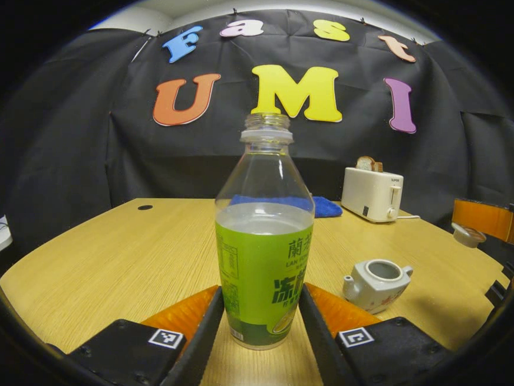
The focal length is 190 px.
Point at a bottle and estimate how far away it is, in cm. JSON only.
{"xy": [263, 200], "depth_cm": 9.3}
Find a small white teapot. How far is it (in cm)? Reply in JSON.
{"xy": [376, 283], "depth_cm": 14.1}
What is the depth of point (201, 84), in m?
0.556
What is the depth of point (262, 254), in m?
0.094
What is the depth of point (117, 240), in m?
0.304
